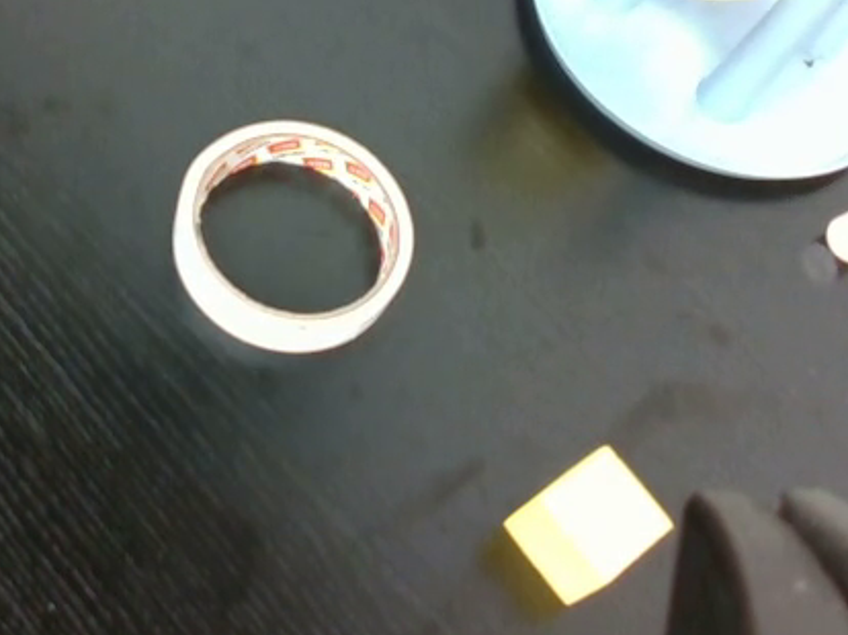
> The yellow cube at pixel x=584, y=521 — how wide is it in reality? Measure in m.
approx. 0.047 m
> What's the 3D distance the yellow cube at pixel x=584, y=521 to the cup stand at pixel x=689, y=123? Measure in m.
approx. 0.223 m
> Which is the more faraway one, the yellow cube at pixel x=584, y=521 or the cup stand at pixel x=689, y=123?
the cup stand
